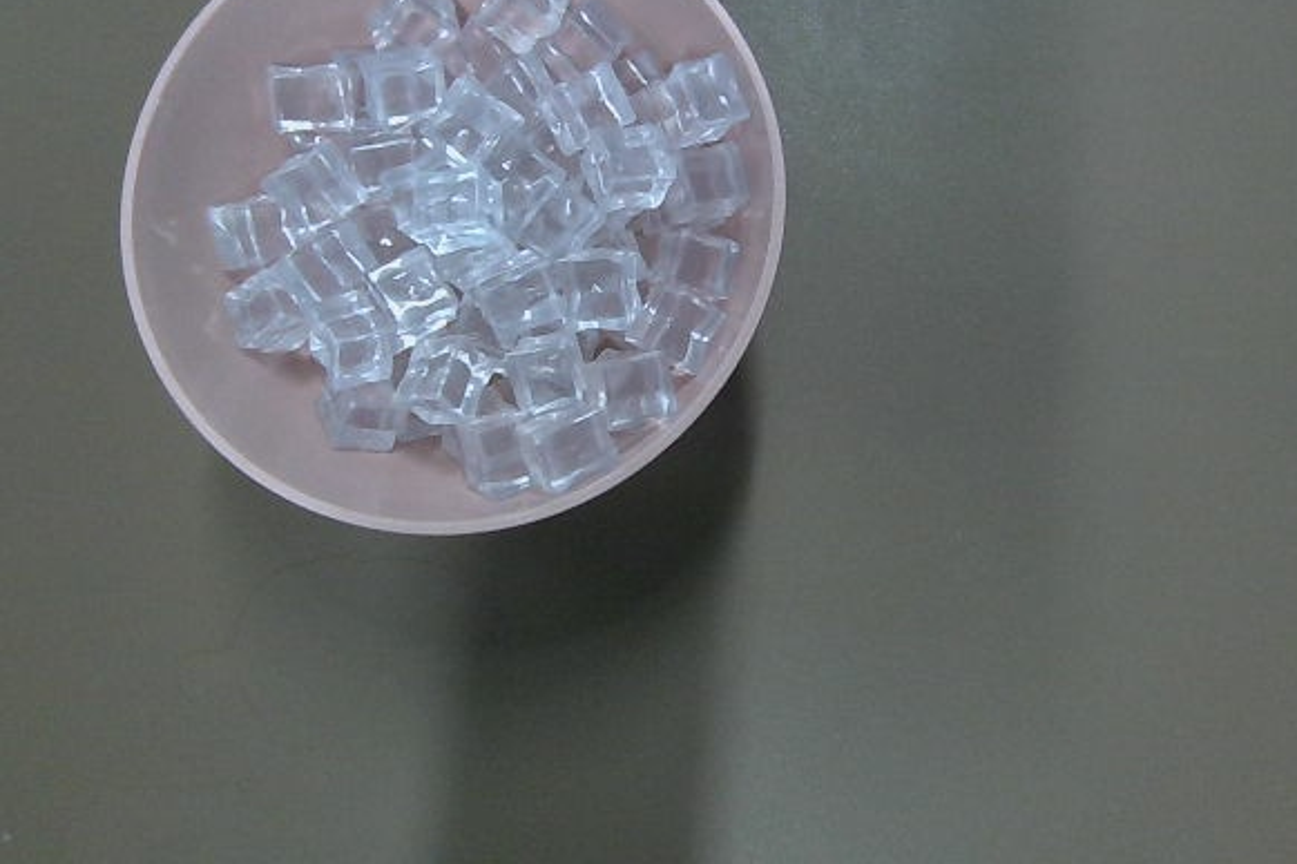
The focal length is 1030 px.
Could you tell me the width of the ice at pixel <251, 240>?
I'd put it at 0.9 inches.
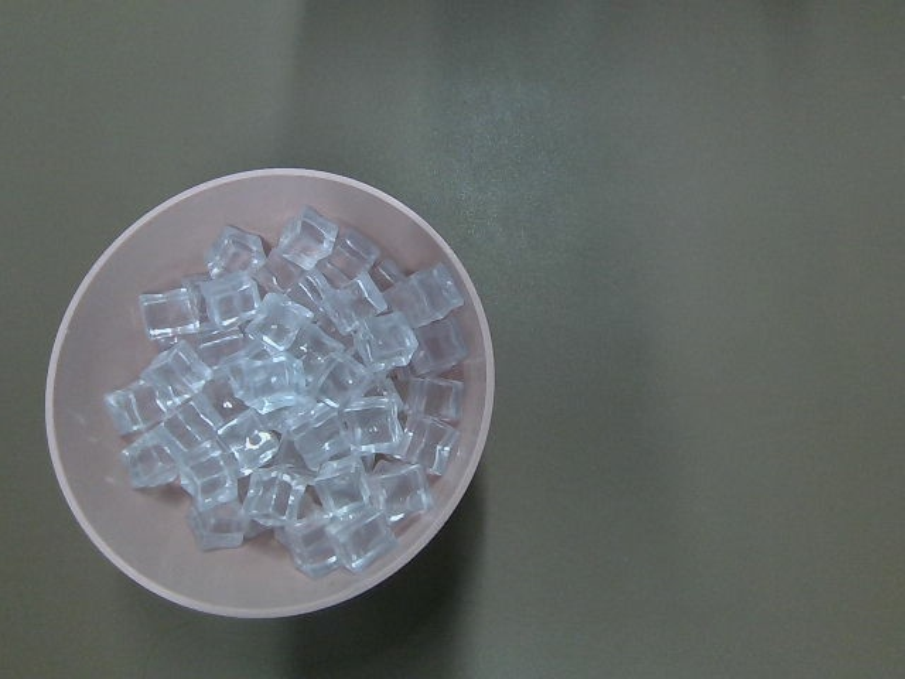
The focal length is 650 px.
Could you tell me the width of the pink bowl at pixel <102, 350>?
I'd put it at 7.8 inches.
